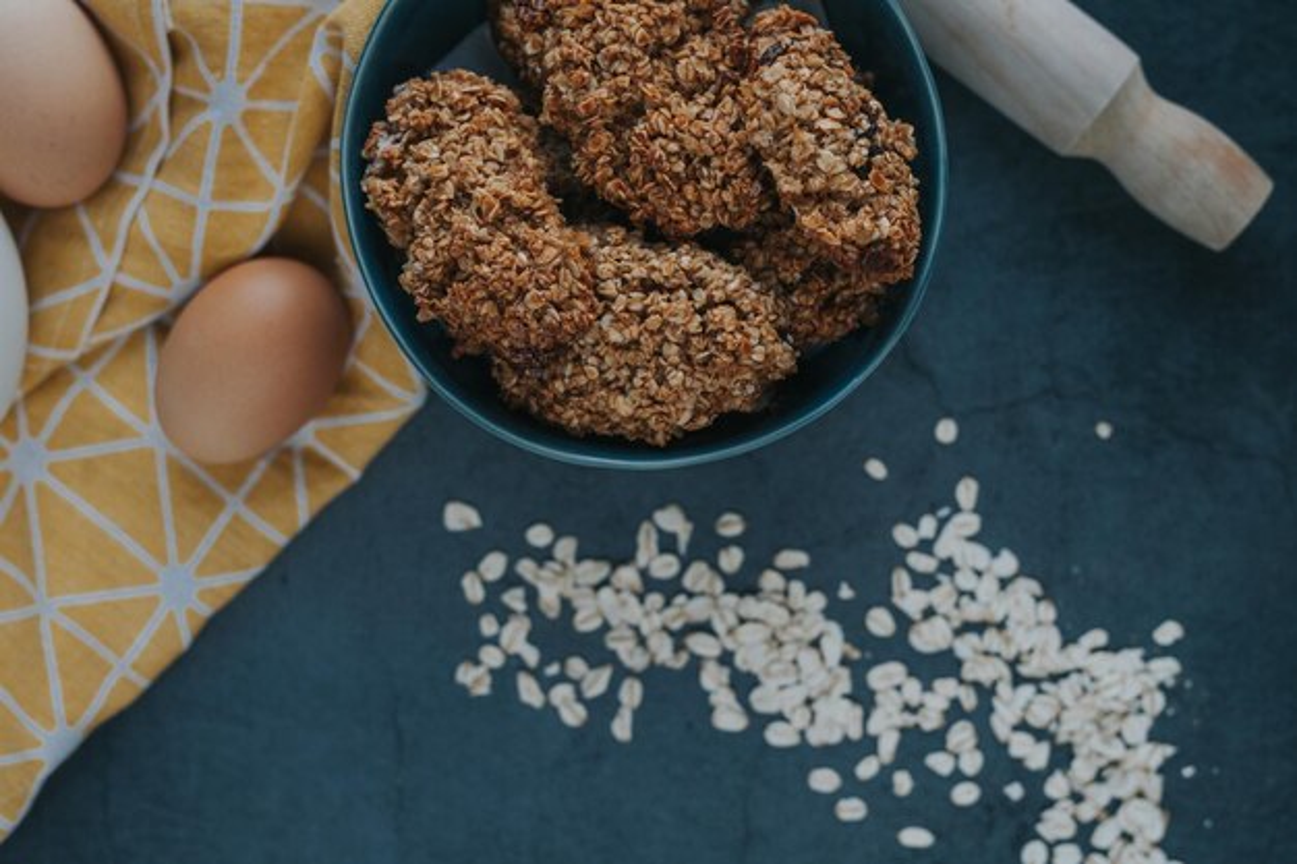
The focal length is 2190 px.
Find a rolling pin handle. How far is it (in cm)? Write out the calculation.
Position in the image: (1177, 164)
Opposite edges: (1105, 108), (1250, 220)
Size in pixels = sqrt((1250 - 1105)^2 + (220 - 108)^2) = 183 px
True size: about 5.0 cm
Distance = focal length * true size / size in pixels = 2190 * 5.0 / 183 = 59.8 cm
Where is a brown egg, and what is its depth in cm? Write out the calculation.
Position in the image: (251, 359)
Opposite edges: (179, 446), (322, 274)
Size in pixels = sqrt((322 - 179)^2 + (446 - 274)^2) = 224 px
True size: about 6.0 cm
Distance = focal length * true size / size in pixels = 2190 * 6.0 / 224 = 58.7 cm
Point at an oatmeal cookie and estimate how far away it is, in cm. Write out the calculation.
Position in the image: (657, 347)
Opposite edges: (506, 398), (773, 305)
Size in pixels = sqrt((773 - 506)^2 + (398 - 305)^2) = 283 px
True size: about 6.7 cm
Distance = focal length * true size / size in pixels = 2190 * 6.7 / 283 = 51.8 cm
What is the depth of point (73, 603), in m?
0.62
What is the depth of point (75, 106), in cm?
56.6
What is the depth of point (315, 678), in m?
0.64
